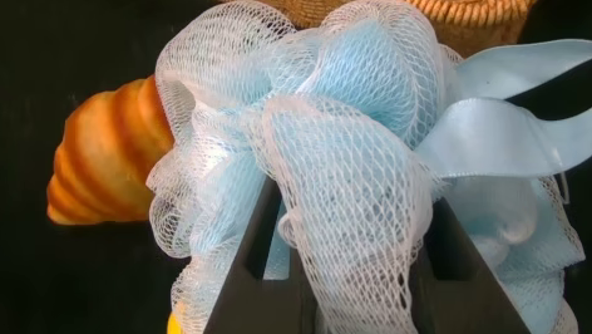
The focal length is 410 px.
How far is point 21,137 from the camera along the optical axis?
0.309m

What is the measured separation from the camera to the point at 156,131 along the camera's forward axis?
22.8 cm

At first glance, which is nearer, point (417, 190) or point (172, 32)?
point (417, 190)

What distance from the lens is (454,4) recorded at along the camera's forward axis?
0.501 feet

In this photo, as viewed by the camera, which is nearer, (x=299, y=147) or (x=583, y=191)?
(x=299, y=147)

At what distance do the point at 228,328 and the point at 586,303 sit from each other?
7.44 inches

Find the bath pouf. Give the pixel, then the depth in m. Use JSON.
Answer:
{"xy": [341, 178], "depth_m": 0.074}

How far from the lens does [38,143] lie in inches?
11.94

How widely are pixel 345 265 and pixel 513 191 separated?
0.054 m

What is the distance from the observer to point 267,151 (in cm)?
8.0

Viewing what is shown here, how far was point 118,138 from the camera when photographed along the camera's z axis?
22.8 centimetres

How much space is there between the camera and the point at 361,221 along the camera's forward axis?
7.3 centimetres

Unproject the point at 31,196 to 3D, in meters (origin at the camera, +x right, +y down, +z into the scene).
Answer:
(-0.190, 0.021, 0.300)

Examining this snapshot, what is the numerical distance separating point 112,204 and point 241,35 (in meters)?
0.172

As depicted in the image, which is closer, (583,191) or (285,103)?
(285,103)

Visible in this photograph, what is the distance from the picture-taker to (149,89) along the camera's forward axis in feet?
0.765

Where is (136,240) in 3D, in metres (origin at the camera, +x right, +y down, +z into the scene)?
(-0.103, 0.047, 0.267)

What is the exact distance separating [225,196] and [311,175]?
0.129 ft
